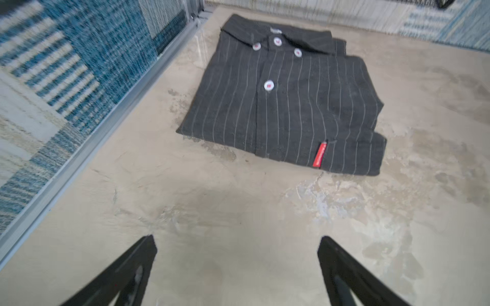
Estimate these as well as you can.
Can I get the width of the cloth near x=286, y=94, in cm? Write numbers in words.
twenty-one centimetres

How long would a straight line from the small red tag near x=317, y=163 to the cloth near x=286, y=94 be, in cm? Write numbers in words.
eight centimetres

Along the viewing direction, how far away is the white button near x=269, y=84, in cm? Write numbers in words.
twenty-one centimetres

